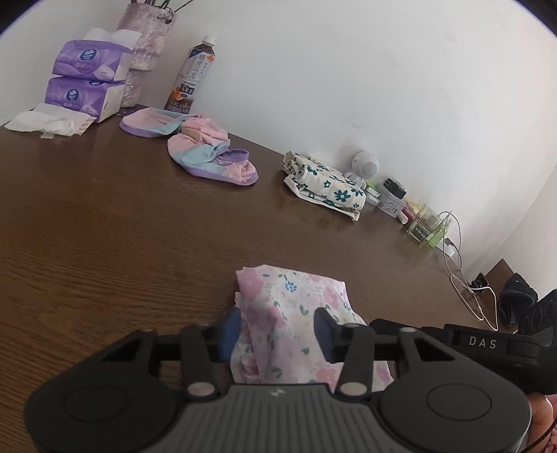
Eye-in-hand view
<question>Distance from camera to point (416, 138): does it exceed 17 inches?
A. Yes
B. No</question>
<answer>A.</answer>
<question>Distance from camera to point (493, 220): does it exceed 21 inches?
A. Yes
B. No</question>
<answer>A.</answer>
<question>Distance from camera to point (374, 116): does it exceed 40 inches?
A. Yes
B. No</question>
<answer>B.</answer>
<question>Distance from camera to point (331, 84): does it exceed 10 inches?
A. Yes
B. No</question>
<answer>A.</answer>
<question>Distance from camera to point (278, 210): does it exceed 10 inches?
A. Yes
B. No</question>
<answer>A.</answer>
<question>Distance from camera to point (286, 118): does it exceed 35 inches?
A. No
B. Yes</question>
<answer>A.</answer>
